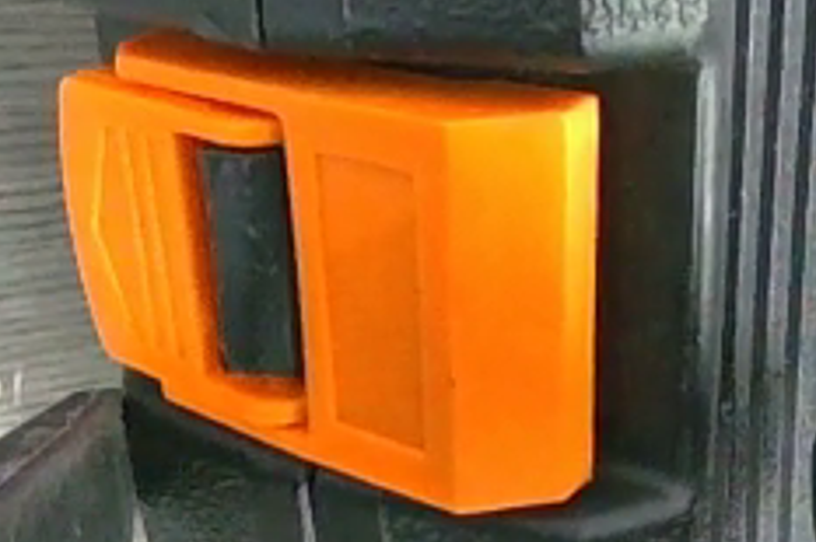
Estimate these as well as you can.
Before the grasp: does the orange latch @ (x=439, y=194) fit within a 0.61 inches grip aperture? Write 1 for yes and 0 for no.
0
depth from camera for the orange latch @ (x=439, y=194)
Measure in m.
Looks like 0.110 meters.
